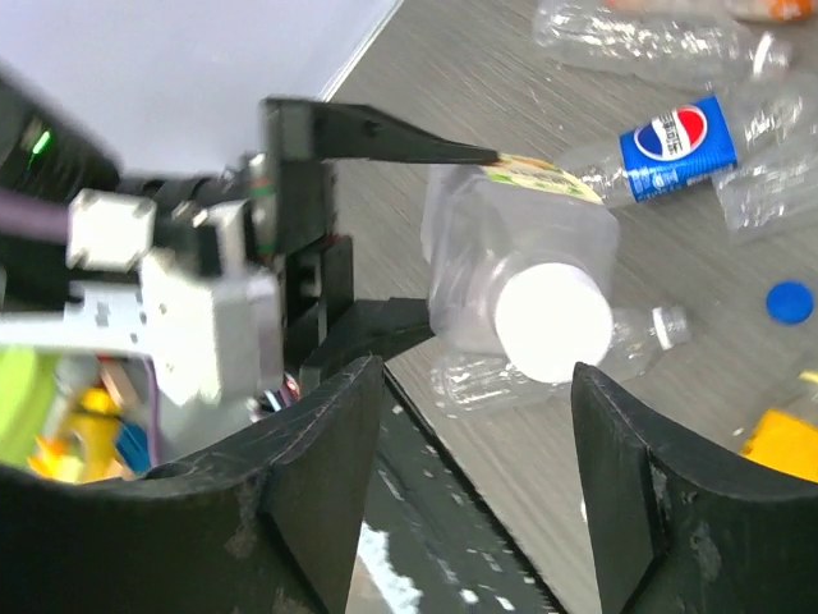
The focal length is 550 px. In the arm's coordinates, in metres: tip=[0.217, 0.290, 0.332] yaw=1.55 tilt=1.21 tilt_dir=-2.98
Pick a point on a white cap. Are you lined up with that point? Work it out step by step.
White cap: at (551, 316)
Spot straight below the gripper: (662, 437)
Gap right in the picture: about 0.007 m, after correcting for the viewing angle (in raw pixels, the point is left of the landing spot)
Gap up in the picture: about 0.025 m
Picture right, in the arm's axes = (cos(yaw), sin(yaw)) = (cos(1.55), sin(1.55)) = (0.021, 1.000)
Picture up, in the arm's axes = (-sin(yaw), cos(yaw)) = (-1.000, 0.021)
Move = gap right * picture right + gap up * picture up = 0.007 * (0.021, 1.000) + 0.025 * (-1.000, 0.021) = (-0.025, 0.008) m
New position = tip + move = (0.217, 0.290) + (-0.025, 0.008) = (0.192, 0.298) m
Distance to move = sqrt((-0.025)^2 + 0.008^2) = 0.026 m
Lined up (within 0.02 m)? 0.026 >= 0.02, so no
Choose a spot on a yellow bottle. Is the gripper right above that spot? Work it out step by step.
Yellow bottle: at (795, 444)
Spot straight below the gripper: (662, 437)
Gap right in the picture: about 0.086 m
Gap up in the picture: about -0.009 m
Picture right, in the arm's axes = (cos(yaw), sin(yaw)) = (cos(1.55), sin(1.55)) = (0.021, 1.000)
Picture up, in the arm's axes = (-sin(yaw), cos(yaw)) = (-1.000, 0.021)
Move = gap right * picture right + gap up * picture up = 0.086 * (0.021, 1.000) + (-0.009) * (-1.000, 0.021) = (0.011, 0.086) m
New position = tip + move = (0.217, 0.290) + (0.011, 0.086) = (0.228, 0.376) m
Distance to move = sqrt(0.011^2 + 0.086^2) = 0.087 m
Lined up (within 0.02 m)? 0.087 >= 0.02, so no
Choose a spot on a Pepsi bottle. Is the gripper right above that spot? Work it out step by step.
Pepsi bottle: at (702, 137)
Spot straight below the gripper: (662, 437)
Gap right in the picture: about 0.056 m
Gap up in the picture: about 0.209 m
Picture right, in the arm's axes = (cos(yaw), sin(yaw)) = (cos(1.55), sin(1.55)) = (0.021, 1.000)
Picture up, in the arm's axes = (-sin(yaw), cos(yaw)) = (-1.000, 0.021)
Move = gap right * picture right + gap up * picture up = 0.056 * (0.021, 1.000) + 0.209 * (-1.000, 0.021) = (-0.208, 0.060) m
New position = tip + move = (0.217, 0.290) + (-0.208, 0.060) = (0.009, 0.350) m
Distance to move = sqrt((-0.208)^2 + 0.060^2) = 0.216 m
Lined up (within 0.02 m)? 0.216 >= 0.02, so no
